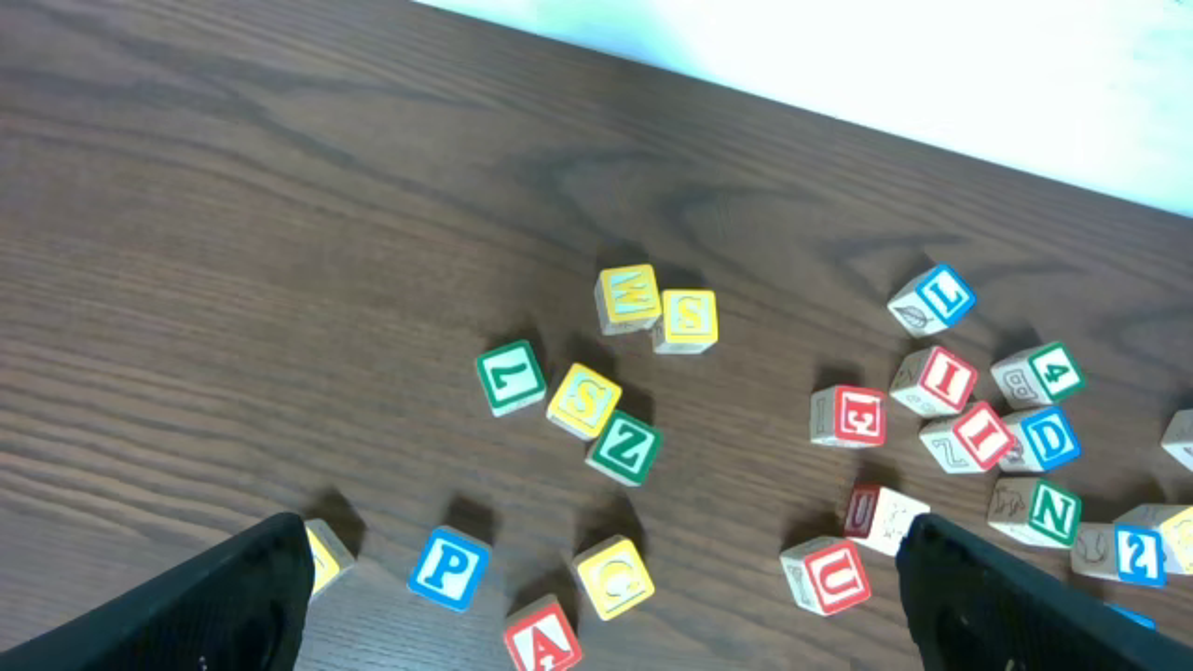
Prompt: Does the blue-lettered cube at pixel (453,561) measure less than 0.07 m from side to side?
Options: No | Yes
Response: Yes

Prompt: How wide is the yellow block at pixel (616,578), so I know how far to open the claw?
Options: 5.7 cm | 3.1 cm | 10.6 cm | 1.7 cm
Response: 3.1 cm

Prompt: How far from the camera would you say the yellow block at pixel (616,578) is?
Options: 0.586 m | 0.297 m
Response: 0.297 m

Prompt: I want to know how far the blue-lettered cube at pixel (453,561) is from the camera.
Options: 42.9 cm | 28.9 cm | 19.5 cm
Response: 28.9 cm

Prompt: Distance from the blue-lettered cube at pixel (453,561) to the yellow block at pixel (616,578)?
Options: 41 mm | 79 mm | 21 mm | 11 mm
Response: 79 mm

